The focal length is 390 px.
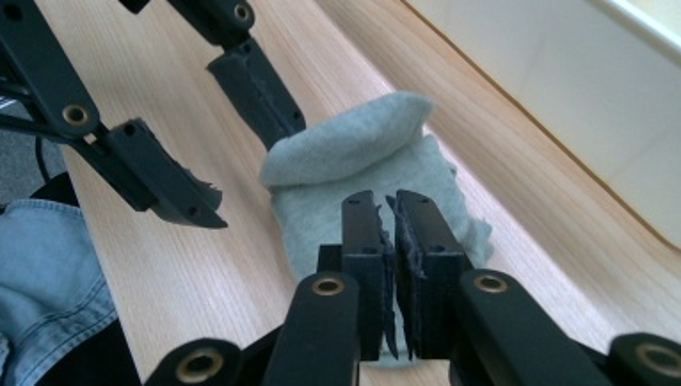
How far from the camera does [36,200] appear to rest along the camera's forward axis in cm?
31.3

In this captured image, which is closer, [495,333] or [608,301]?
[495,333]

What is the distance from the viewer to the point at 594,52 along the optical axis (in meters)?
0.14

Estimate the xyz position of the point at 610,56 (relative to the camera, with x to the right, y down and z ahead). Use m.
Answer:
(0.095, -0.048, 0.133)

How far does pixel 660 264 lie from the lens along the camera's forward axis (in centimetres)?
16.1

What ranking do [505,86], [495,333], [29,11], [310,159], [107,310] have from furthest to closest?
[107,310] → [505,86] → [310,159] → [29,11] → [495,333]

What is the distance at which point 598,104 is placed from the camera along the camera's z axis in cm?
15.0

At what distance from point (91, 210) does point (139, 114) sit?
0.202 ft

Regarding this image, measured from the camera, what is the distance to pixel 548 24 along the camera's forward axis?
149mm

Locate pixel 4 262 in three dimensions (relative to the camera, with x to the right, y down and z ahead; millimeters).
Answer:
(-241, 50, 282)

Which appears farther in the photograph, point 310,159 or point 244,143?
point 244,143

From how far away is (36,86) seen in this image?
3.69 inches

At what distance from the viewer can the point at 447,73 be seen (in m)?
0.21

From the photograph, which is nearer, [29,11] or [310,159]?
[29,11]

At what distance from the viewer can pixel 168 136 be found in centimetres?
22.1

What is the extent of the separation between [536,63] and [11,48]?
0.592 feet

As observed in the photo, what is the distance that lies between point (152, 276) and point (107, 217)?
44mm

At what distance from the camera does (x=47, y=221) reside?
0.30 m

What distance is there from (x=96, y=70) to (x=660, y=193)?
30.9 centimetres

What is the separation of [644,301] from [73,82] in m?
0.21

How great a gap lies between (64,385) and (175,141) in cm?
15.5

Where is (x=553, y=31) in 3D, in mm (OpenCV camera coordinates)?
(84, -63, 148)

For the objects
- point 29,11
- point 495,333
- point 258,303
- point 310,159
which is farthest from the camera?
point 258,303
